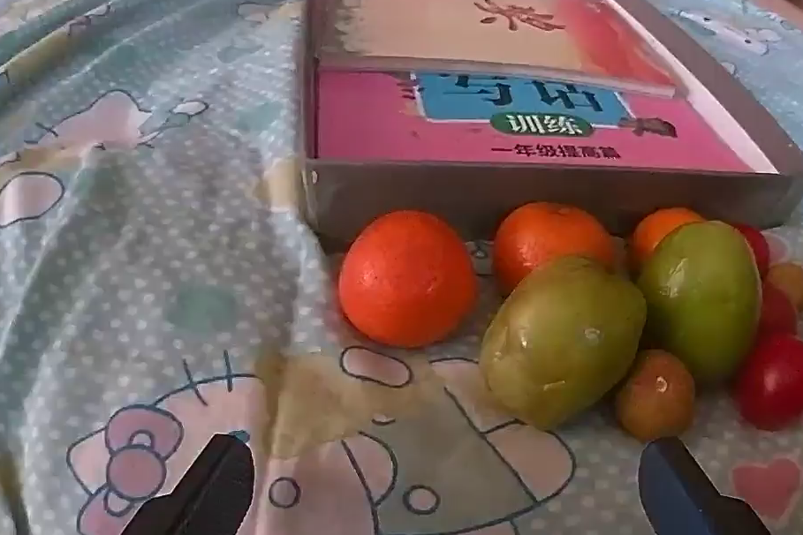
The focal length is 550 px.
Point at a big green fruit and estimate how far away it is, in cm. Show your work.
Location: (567, 330)
Edges: (507, 408), (616, 274)
Span in the image = √((616 - 507)² + (408 - 274)²) = 173 px
Physical span ≈ 4.6 cm
Depth = focal length × physical span / span in the image = 550 × 4.6 / 173 = 14.6 cm
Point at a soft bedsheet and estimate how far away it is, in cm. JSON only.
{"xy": [37, 262], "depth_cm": 13.9}
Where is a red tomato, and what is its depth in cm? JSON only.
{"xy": [778, 382], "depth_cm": 14.6}
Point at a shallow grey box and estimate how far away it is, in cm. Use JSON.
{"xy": [346, 195], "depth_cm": 17.1}
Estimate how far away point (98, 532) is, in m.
0.11
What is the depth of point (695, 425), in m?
0.15
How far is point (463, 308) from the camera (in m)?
0.16
